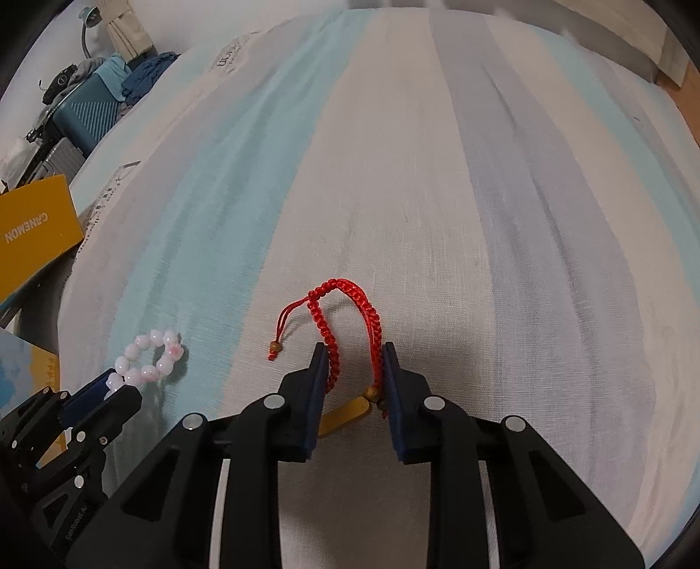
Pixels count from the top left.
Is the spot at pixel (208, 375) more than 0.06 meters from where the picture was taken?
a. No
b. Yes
b
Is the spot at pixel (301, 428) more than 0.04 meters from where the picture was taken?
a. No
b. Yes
b
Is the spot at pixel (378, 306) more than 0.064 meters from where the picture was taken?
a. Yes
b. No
a
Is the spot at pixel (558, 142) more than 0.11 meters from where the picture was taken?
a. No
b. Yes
b
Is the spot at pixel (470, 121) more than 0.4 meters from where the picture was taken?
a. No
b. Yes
a
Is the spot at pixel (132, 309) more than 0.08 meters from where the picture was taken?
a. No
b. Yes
b
